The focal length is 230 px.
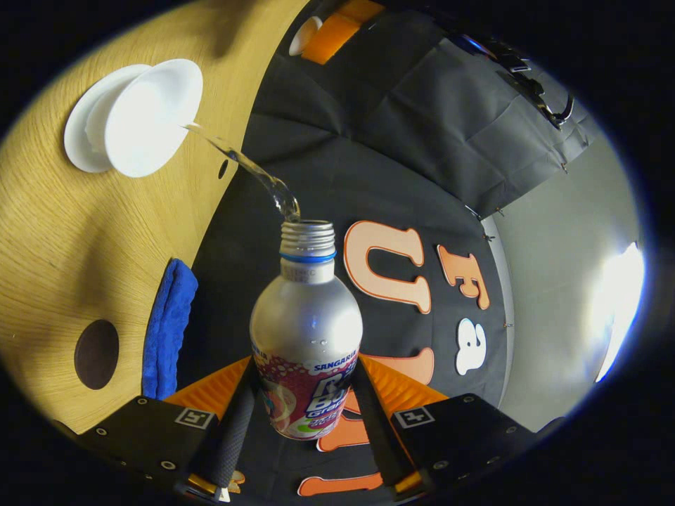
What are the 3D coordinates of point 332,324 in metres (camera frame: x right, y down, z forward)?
(-0.002, 0.035, 0.094)

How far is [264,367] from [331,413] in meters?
0.067

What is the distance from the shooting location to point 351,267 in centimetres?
60.6

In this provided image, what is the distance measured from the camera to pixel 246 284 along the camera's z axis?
50.1 centimetres

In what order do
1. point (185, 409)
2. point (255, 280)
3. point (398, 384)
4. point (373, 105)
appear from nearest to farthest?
point (185, 409)
point (398, 384)
point (255, 280)
point (373, 105)

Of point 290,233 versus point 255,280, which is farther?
point 255,280

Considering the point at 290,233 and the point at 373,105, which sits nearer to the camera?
the point at 290,233

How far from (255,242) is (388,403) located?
0.525 meters

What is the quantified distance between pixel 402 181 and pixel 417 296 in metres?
0.520

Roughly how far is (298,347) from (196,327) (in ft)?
1.519

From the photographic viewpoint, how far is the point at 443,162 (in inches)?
37.84

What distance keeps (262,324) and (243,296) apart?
0.441 m

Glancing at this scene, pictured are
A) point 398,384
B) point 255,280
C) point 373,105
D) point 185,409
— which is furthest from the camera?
point 373,105

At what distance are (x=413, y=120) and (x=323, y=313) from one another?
101.4 cm

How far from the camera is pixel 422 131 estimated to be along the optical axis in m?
0.819

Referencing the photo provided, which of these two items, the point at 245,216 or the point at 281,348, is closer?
the point at 281,348

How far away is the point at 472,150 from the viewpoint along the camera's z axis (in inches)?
35.41

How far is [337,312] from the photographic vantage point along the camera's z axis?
0.098 metres

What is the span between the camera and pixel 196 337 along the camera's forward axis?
40.1 cm

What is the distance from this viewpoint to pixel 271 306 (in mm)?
96

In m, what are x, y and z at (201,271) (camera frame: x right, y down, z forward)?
(-0.322, 0.050, 0.468)

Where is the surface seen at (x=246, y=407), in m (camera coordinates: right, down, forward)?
(-0.044, 0.094, 0.086)

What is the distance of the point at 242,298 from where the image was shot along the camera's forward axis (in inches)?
19.10
